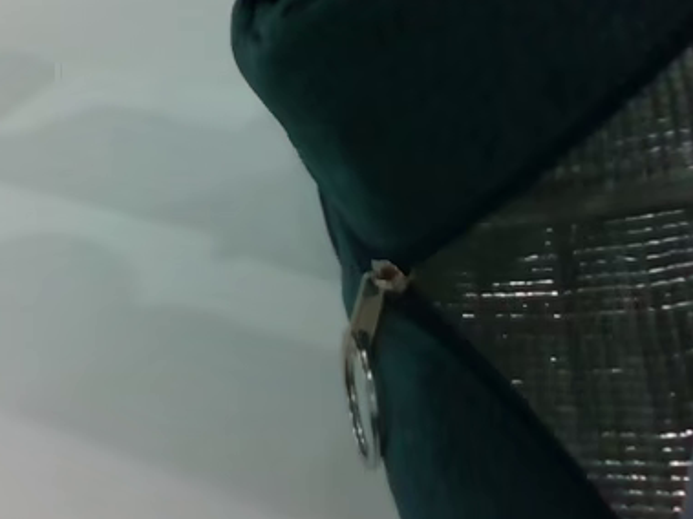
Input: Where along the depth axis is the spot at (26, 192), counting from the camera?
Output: 42.3 cm
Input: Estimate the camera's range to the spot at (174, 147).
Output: 44.9 cm
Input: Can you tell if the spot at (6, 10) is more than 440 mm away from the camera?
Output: Yes
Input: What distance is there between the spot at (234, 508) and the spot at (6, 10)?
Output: 35.8 cm
